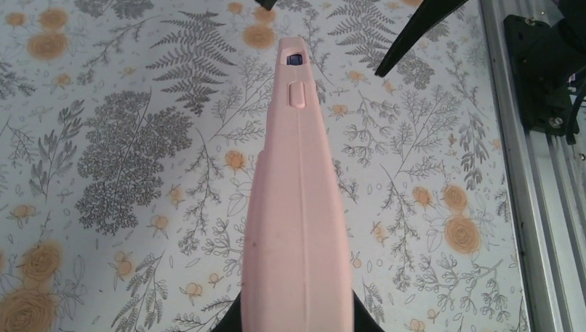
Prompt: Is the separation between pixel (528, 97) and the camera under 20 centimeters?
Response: no

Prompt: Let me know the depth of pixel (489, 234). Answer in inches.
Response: About 13.2 inches.

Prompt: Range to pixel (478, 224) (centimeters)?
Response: It's roughly 33.7 centimeters from the lens.

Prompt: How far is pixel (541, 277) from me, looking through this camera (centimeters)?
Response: It's roughly 32.2 centimeters from the lens.

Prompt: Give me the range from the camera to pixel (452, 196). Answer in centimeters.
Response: It's roughly 34.6 centimeters from the lens.

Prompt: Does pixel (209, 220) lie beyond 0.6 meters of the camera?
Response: no

